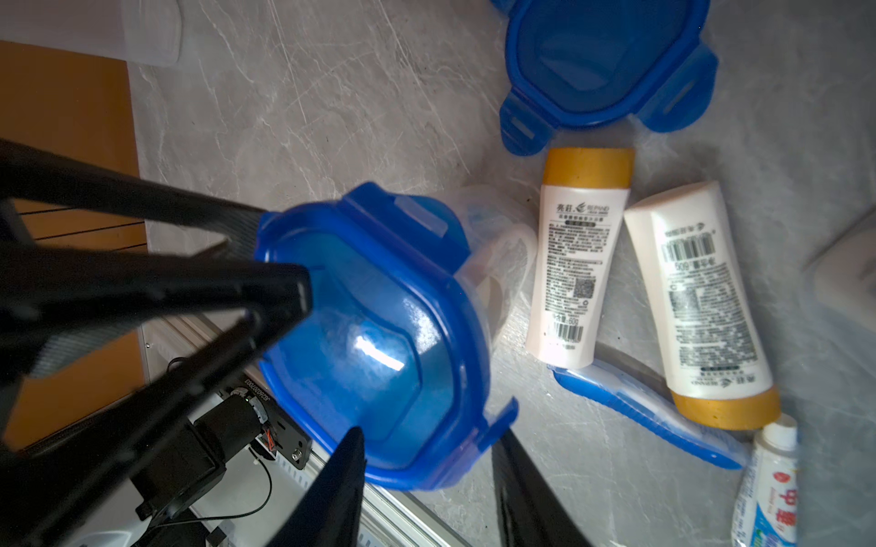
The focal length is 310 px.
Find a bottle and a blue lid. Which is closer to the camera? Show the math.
Bottle: at (719, 379), depth ≈ 15.4 cm
Blue lid: at (381, 365), depth ≈ 8.6 cm
Compare the depths: 8.6 < 15.4
Answer: blue lid
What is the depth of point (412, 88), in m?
0.207
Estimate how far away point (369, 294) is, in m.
0.081
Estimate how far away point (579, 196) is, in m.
0.160
